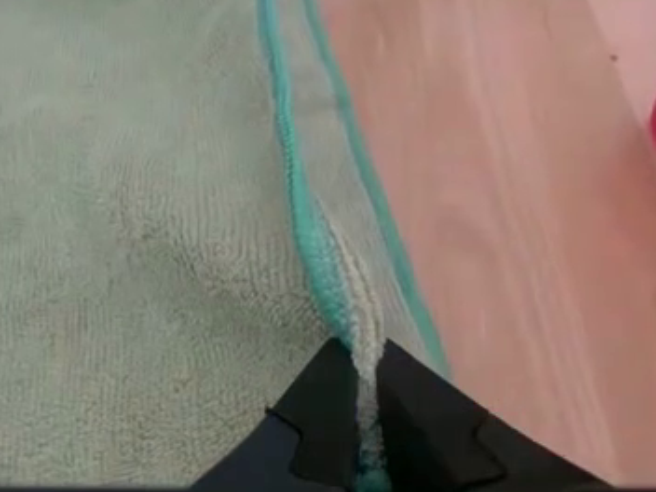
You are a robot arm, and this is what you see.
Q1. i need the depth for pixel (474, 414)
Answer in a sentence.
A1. In this image, the depth of pixel (474, 414) is roughly 7 centimetres.

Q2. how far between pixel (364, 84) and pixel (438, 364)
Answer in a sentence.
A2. The 3D distance between pixel (364, 84) and pixel (438, 364) comes to 14 centimetres.

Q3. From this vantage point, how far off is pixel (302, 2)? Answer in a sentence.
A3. The image puts pixel (302, 2) at a depth of 31 centimetres.

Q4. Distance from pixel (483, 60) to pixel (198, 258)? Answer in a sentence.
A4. The 3D distance between pixel (198, 258) and pixel (483, 60) comes to 18 centimetres.

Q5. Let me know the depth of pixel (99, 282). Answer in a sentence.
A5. The camera is separated from pixel (99, 282) by 20 centimetres.

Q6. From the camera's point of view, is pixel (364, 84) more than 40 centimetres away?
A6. no

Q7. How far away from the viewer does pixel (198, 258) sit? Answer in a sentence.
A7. Pixel (198, 258) lies at roughly 20 centimetres from the camera.

